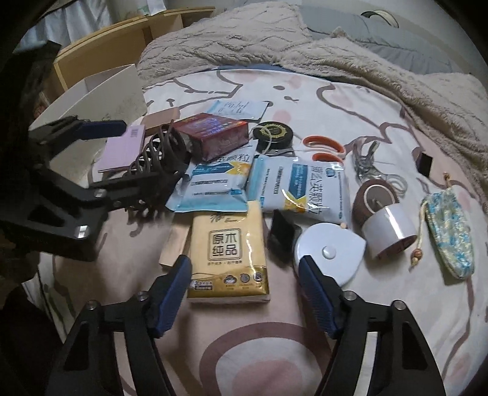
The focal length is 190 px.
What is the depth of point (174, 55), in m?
0.392
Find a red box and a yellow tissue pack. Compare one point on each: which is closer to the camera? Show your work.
Red box: pixel (212, 135), depth ≈ 16.2 cm
Yellow tissue pack: pixel (227, 257), depth ≈ 11.7 cm
Compare the depths: 11.7 < 16.2
Closer: yellow tissue pack
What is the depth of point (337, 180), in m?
0.155
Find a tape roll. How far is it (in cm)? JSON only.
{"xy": [375, 194], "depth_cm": 13.0}
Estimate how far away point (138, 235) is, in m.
0.161
